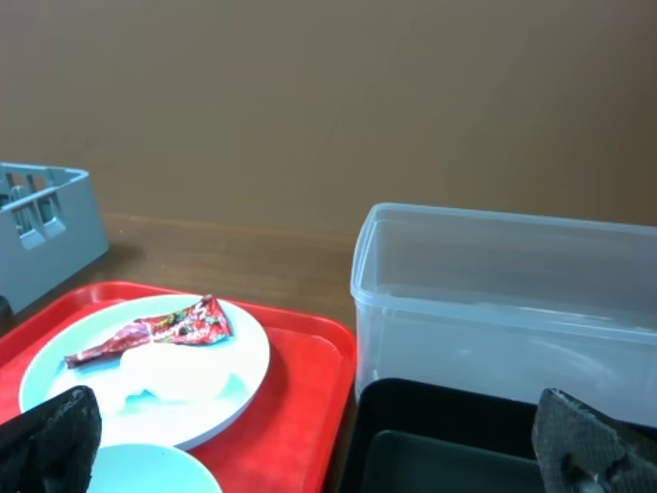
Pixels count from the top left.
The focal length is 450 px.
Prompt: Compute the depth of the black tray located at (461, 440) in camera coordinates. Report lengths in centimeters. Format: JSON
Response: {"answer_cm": 31.7}

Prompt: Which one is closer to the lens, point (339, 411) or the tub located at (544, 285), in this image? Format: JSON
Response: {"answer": "point (339, 411)"}

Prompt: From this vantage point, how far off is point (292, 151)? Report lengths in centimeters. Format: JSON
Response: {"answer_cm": 60.0}

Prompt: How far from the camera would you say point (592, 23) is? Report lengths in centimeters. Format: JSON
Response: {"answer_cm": 48.0}

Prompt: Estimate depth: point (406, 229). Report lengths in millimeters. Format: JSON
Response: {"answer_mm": 457}

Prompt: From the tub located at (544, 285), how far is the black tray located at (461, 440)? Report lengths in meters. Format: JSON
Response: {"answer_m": 0.209}

